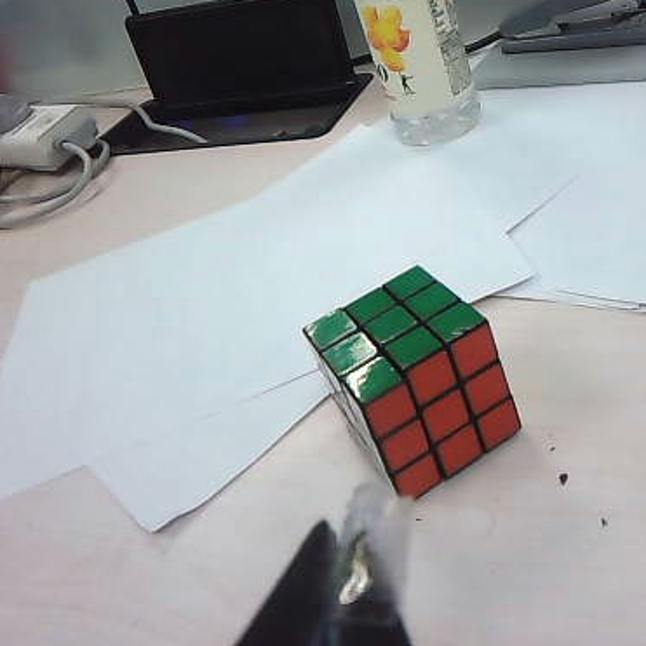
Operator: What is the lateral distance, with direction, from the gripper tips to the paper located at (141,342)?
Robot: Left 15.1 centimetres.
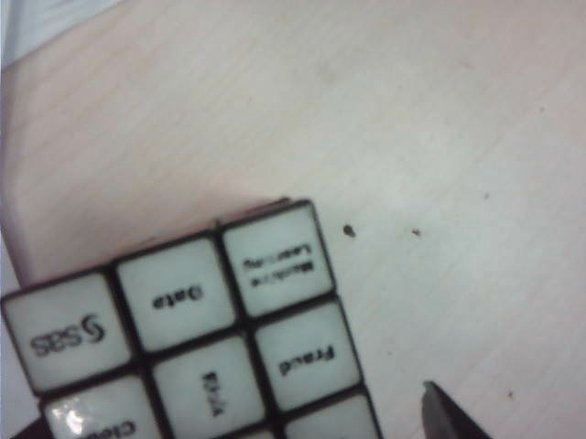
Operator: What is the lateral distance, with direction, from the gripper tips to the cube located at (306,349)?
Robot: Right 1.0 centimetres.
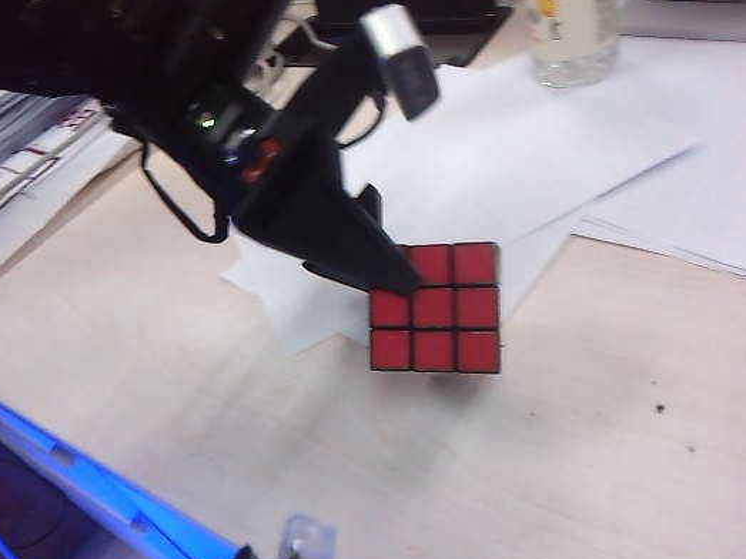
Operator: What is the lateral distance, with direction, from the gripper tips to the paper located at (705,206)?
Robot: Right 22.5 centimetres.
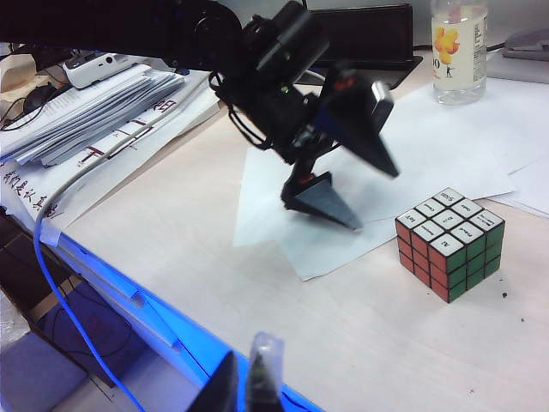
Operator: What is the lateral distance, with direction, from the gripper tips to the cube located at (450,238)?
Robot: Right 13.5 centimetres.
